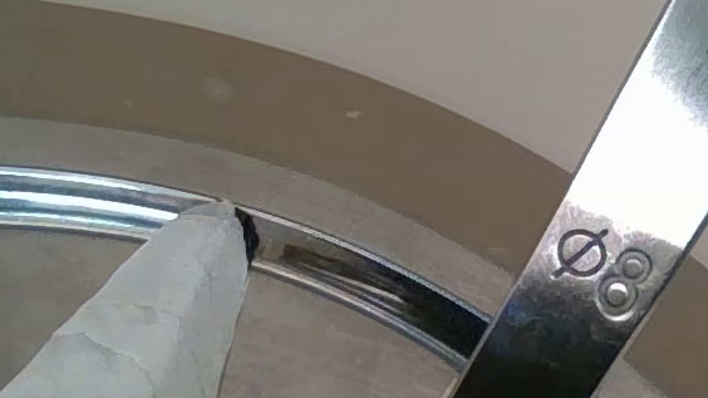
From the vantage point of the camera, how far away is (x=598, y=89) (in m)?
0.211

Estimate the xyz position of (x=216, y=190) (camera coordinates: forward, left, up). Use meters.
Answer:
(0.148, 0.023, 0.001)

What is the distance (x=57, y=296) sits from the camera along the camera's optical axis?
5.35 inches

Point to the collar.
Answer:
[58,70]

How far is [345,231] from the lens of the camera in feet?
0.480

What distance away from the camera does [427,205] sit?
15.6 cm

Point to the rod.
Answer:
(635, 196)

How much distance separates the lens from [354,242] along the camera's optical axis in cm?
14.5

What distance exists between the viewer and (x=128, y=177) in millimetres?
148

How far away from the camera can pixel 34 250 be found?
141 mm

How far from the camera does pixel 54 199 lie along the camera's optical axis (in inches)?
5.74
